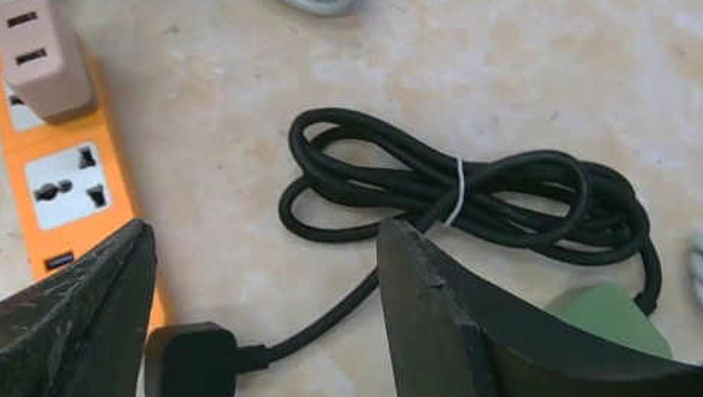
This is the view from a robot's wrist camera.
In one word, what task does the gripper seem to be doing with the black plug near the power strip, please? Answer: Plugging
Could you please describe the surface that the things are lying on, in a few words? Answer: A mottled beige, stone-like surface
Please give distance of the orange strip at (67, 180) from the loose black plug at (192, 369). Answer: The 3D distance between the orange strip at (67, 180) and the loose black plug at (192, 369) comes to 10.1 centimeters.
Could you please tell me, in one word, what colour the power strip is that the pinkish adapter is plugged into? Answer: Orange
